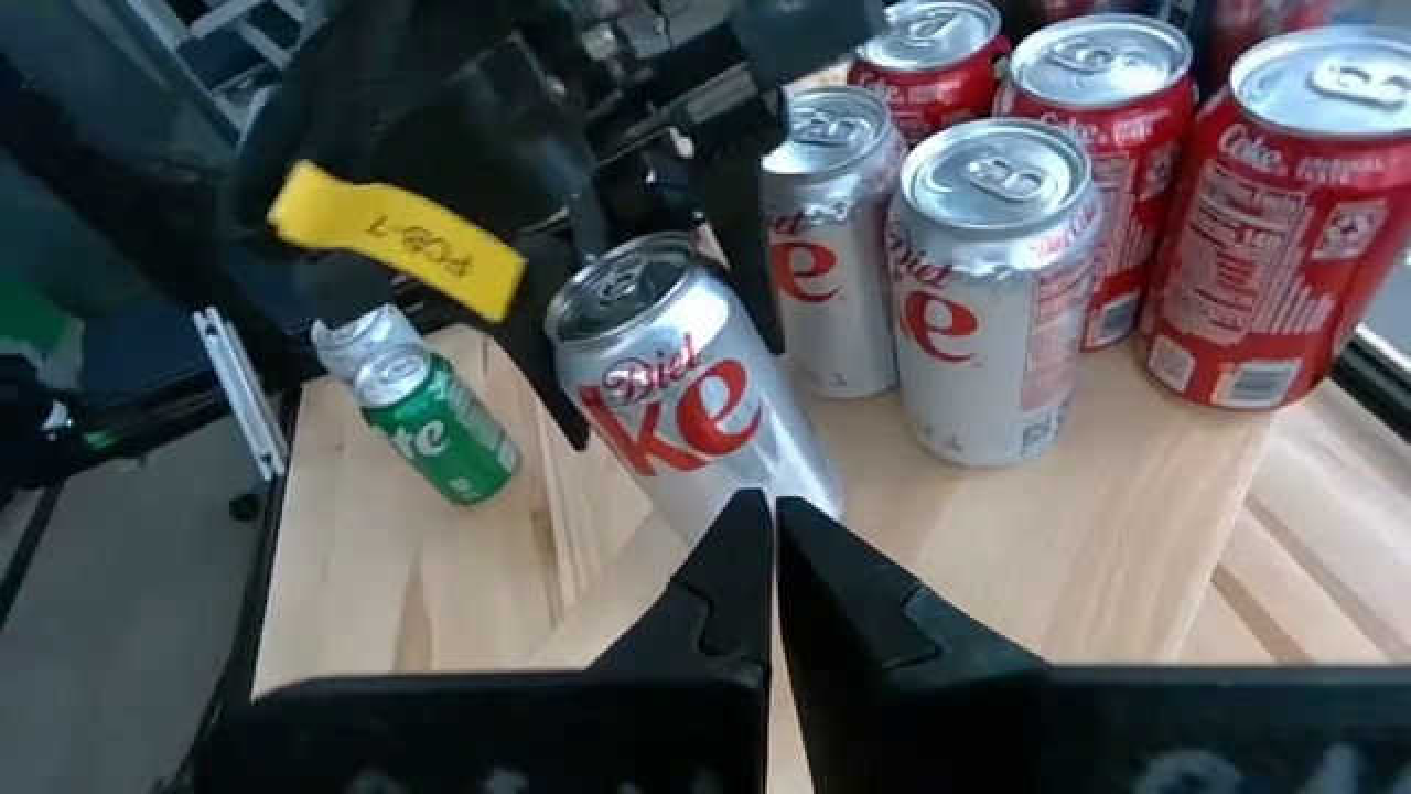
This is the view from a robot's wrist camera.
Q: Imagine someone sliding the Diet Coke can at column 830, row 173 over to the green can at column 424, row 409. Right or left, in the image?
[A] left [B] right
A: [A]
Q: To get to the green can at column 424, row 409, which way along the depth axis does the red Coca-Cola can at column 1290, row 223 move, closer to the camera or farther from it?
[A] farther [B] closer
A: [A]
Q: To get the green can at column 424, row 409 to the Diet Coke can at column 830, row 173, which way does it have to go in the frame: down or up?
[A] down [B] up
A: [B]
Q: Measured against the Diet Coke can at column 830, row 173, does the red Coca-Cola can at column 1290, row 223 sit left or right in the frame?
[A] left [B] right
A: [B]
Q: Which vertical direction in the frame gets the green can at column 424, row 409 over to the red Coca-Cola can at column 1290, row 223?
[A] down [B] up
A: [B]
